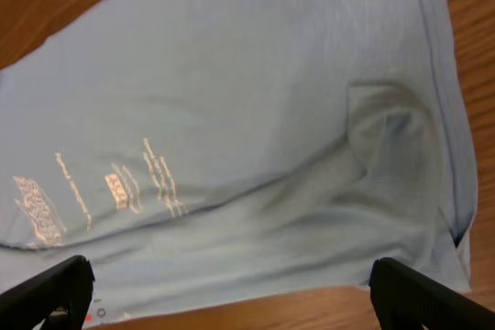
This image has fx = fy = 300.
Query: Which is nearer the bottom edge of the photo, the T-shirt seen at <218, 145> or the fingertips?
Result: The fingertips are nearer the bottom of the photo than the T-shirt seen at <218, 145>.
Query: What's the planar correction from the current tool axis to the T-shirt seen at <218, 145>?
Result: Move the gripper 1 cm left and 3 cm down.
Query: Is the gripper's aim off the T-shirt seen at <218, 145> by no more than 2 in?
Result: Yes
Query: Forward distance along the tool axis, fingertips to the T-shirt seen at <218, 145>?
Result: 19 cm from the fingertips.
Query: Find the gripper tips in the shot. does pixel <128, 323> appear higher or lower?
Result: Pixel <128, 323> is lower in the shot.
